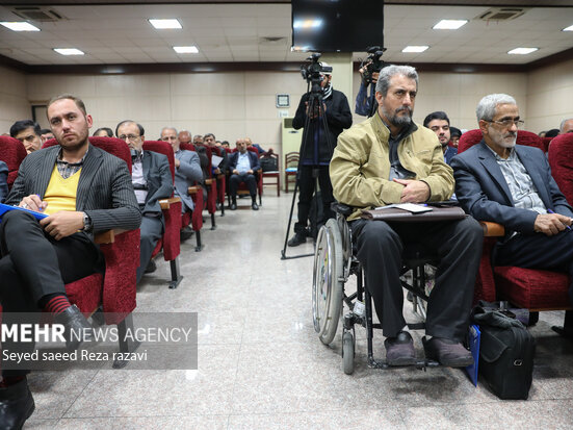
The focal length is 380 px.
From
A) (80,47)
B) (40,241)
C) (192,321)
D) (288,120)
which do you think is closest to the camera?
(40,241)

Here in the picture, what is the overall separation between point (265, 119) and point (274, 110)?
0.95 feet

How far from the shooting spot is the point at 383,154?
1705 mm

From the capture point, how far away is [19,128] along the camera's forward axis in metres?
2.75

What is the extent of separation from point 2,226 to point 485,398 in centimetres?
185

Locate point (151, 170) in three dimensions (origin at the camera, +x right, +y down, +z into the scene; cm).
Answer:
(-94, -31, 267)

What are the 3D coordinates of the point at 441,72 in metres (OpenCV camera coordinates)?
(3.88, -3.57, 9.53)

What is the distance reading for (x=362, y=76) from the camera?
2.46m

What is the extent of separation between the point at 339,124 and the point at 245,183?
341 centimetres

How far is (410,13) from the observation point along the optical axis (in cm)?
614

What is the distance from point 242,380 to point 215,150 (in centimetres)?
473

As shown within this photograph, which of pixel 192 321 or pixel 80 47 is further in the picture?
pixel 80 47

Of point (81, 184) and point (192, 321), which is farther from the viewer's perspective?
point (192, 321)

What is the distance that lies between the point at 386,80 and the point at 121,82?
9108mm

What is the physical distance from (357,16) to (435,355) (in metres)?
4.19

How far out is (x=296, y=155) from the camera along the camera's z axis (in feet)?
29.7

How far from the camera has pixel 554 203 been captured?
5.91 ft

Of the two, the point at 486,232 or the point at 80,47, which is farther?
the point at 80,47

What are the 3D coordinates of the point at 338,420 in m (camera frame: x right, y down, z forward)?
(0.17, 0.68, 1.27)

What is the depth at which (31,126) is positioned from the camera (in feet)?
9.13

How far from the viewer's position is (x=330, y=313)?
158 cm

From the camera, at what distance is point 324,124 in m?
3.01

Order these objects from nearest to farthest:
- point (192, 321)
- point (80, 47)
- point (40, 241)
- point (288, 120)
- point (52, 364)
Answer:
point (40, 241), point (52, 364), point (192, 321), point (80, 47), point (288, 120)
